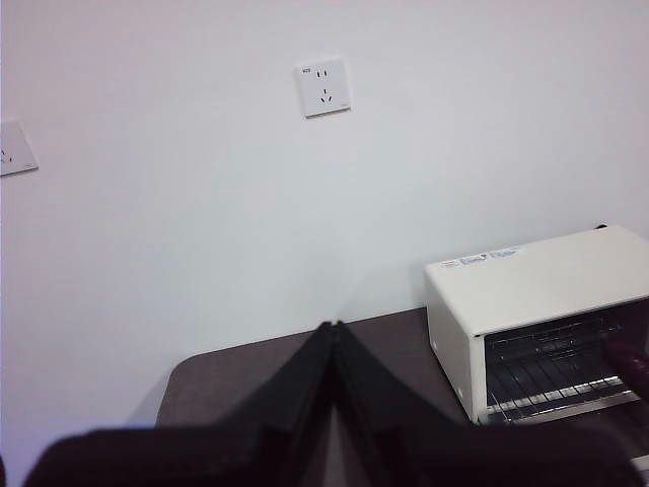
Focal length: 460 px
Q: Width of the wall socket at (322, 80) greater than 20 centimetres? Answer yes or no.
A: no
